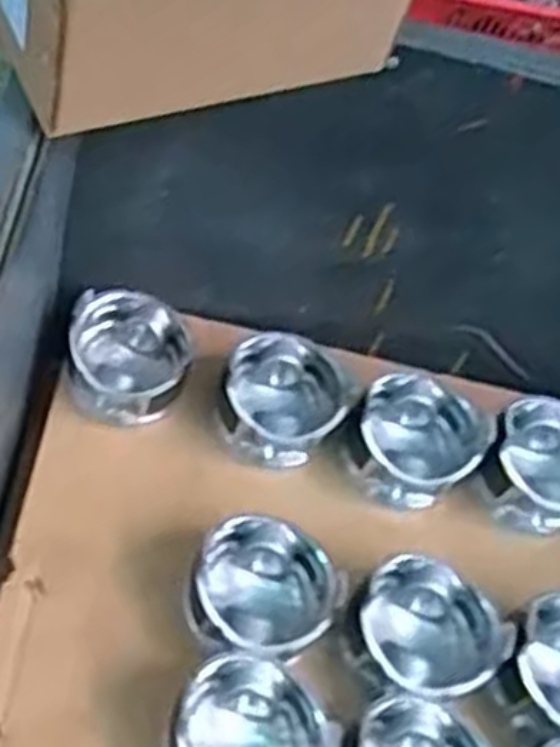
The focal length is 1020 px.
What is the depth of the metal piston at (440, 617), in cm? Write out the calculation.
Edge pixels: (362, 584), (489, 683)
Physical size ~ 10.2 cm
Apparent size = sqrt((489 - 362)**2 + (683 - 584)**2) = 161 px
Depth = focal length * physical size / apparent size = 1020 * 10.2 / 161 = 64.6 cm
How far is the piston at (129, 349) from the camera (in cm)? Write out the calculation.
Edge pixels: (128, 289), (128, 426)
Physical size ~ 9.8 cm
Apparent size = 426 - 289 = 137 px
Depth = focal length * physical size / apparent size = 1020 * 9.8 / 137 = 73.0 cm
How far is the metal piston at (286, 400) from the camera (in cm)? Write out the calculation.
Edge pixels: (286, 333), (286, 469)
Physical size ~ 9.7 cm
Apparent size = 469 - 333 = 136 px
Depth = focal length * physical size / apparent size = 1020 * 9.7 / 136 = 72.8 cm
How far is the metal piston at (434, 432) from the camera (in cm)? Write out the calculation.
Edge pixels: (358, 435), (495, 435)
Physical size ~ 9.8 cm
Apparent size = 495 - 358 = 137 px
Depth = focal length * physical size / apparent size = 1020 * 9.8 / 137 = 73.0 cm
